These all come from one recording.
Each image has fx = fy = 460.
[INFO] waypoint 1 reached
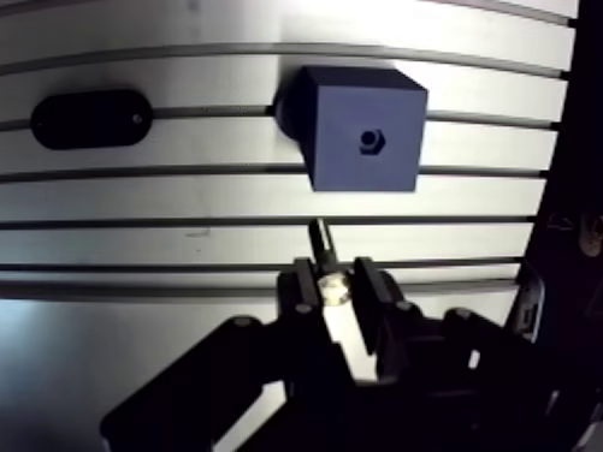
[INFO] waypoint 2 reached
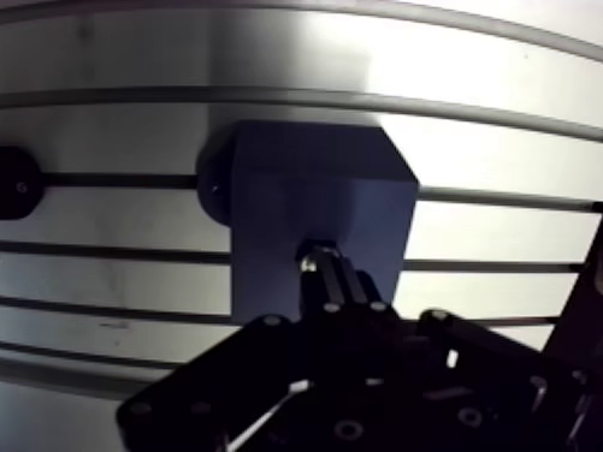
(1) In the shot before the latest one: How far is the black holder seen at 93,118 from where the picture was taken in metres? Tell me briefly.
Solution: 0.323 m.
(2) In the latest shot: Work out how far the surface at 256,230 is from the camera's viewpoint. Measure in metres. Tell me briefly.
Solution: Close to 0.185 m.
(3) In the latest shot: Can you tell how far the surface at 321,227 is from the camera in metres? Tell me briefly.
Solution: I'd estimate 0.187 m.
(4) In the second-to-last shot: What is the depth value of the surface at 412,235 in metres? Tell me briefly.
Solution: Close to 0.429 m.
